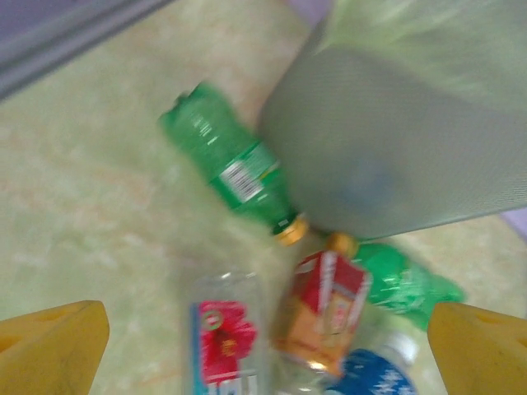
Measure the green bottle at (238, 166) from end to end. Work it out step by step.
Real size ≈ 15.4 cm
Opposite edges: (179, 97), (296, 233)
Size in pixels = √((296 - 179)² + (233 - 97)²) = 179 px
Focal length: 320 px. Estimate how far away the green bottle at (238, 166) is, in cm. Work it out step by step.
Distance from the camera = focal length · real size / size in pixels = 320 · 15.4 / 179 = 27.5 cm
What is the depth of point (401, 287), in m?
0.30
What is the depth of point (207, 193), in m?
0.30
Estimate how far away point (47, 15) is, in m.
0.32
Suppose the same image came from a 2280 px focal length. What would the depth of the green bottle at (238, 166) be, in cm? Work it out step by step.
Distance from the camera = focal length · real size / size in pixels = 2280 · 15.4 / 179 = 196.2 cm
